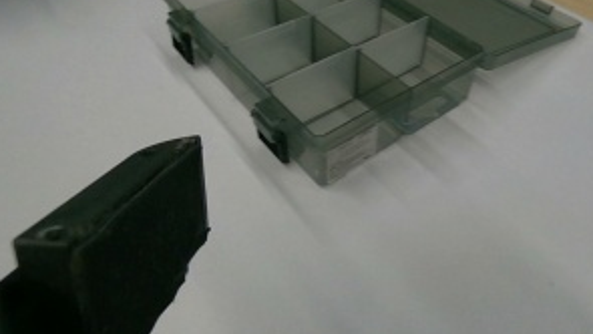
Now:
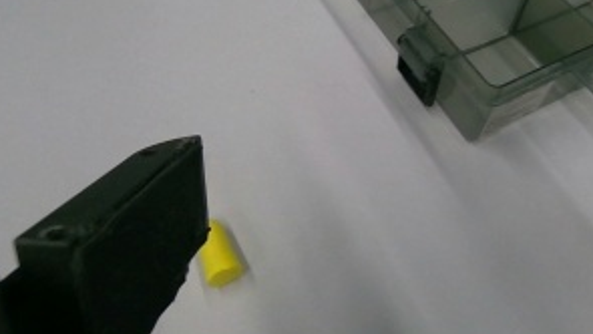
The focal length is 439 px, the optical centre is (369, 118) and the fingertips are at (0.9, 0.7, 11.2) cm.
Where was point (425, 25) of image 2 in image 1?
[267, 98]
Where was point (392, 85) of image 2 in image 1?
[256, 152]
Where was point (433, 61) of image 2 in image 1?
[276, 125]
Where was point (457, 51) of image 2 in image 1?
[290, 115]
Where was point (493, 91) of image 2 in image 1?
[321, 140]
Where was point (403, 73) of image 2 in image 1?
[263, 141]
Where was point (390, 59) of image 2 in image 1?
[254, 131]
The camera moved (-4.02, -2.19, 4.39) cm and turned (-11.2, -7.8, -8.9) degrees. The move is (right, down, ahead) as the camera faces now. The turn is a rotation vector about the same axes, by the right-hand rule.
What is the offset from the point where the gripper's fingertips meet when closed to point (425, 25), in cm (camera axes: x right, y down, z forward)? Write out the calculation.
Same point in image 1: (267, 98)
Lens distortion: small
With the camera's turn undone = (267, 98) rotated by (11.2, 7.8, 8.9) degrees = (337, 0)
Parallax in x = 337 − 425 = -88 px
Pixels from centre = 337 − 369 = -32 px
Depth = (focal length × move right − pixels from centre × move ahead) ÷ parallax = (439 × (-4.02) − (-32) × 4.39) ÷ (-88) = (-1764.78 − (-140.48)) ÷ (-88) = -1624.3 ÷ (-88) = 18.5 cm
Right of the camera = (x − centre x) × depth ÷ focal length = (425 − 369) × 18.5 ÷ 439 = 2.4 cm
Down from the camera = (y − centre y) × depth ÷ focal length = (25 − 118) × 18.5 ÷ 439 = -3.9 cm
From the fingertips = (right, down, depth) − fingertips = (2.4, -3.9, 18.5) − (0.9, 0.7, 11.2) = (1.5, -4.6, 7.3) cm
Is that point where the fingertips would close? no
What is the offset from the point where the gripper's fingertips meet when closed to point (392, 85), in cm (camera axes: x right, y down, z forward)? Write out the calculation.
Same point in image 1: (256, 152)
Lens distortion: small
With the camera's turn undone = (256, 152) rotated by (11.2, 7.8, 8.9) degrees = (320, 53)
Parallax in x = 320 − 392 = -72 px
Pixels from centre = 320 − 369 = -49 px
Depth = (focal length × move right − pixels from centre × move ahead) ÷ parallax = (439 × (-4.02) − (-49) × 4.39) ÷ (-72) = (-1764.78 − (-215.11)) ÷ (-72) = -1549.67 ÷ (-72) = 21.5 cm
Right of the camera = (x − centre x) × depth ÷ focal length = (392 − 369) × 21.5 ÷ 439 = 1.1 cm
Down from the camera = (y − centre y) × depth ÷ focal length = (85 − 118) × 21.5 ÷ 439 = -1.6 cm
From the fingertips = (right, down, depth) − fingertips = (1.1, -1.6, 21.5) − (0.9, 0.7, 11.2) = (0.2, -2.3, 10.3) cm
Is that point where the fingertips would close? no
